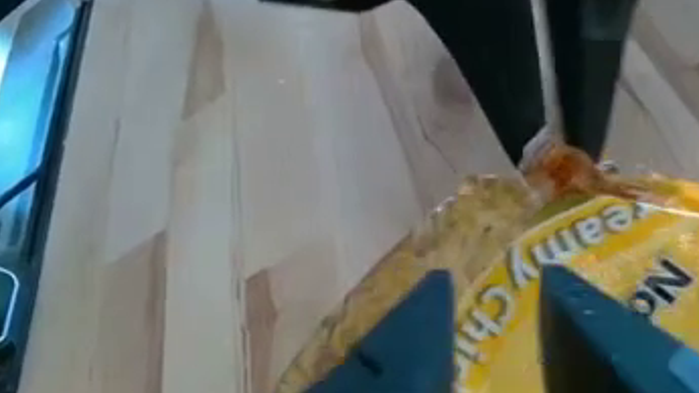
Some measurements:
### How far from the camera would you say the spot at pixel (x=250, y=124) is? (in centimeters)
About 33.4 centimeters from the camera.

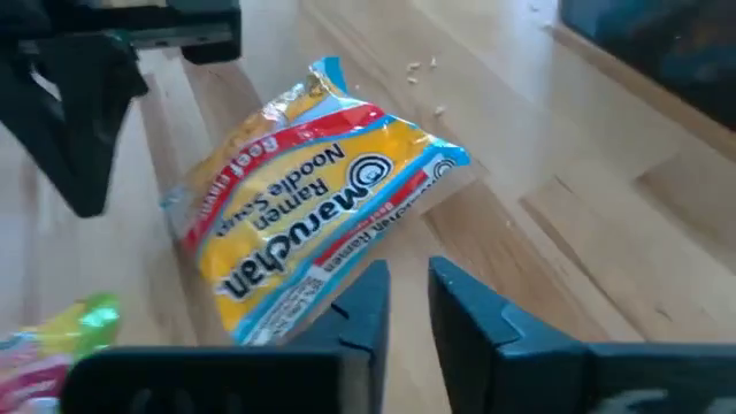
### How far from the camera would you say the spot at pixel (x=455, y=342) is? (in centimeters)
About 7.8 centimeters from the camera.

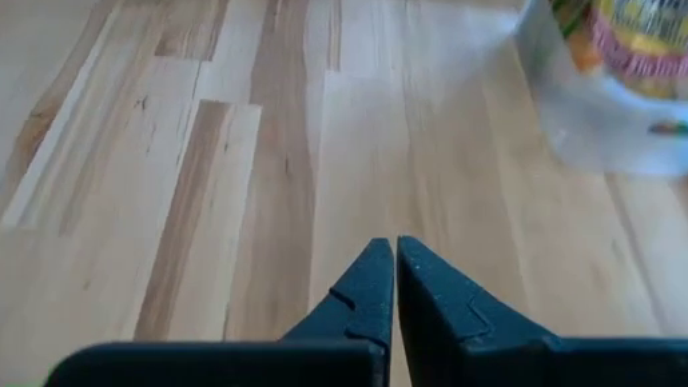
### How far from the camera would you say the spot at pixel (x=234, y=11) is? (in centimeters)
About 37.5 centimeters from the camera.

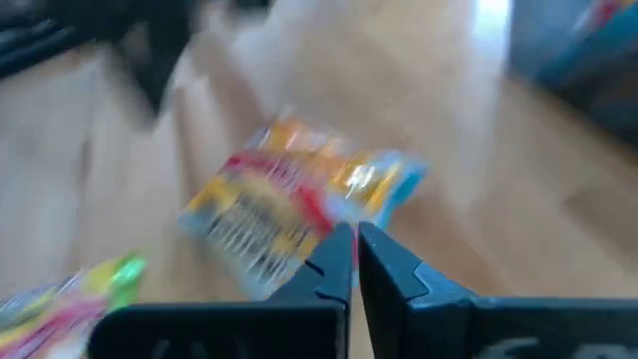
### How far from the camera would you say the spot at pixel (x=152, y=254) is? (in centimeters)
About 23.6 centimeters from the camera.

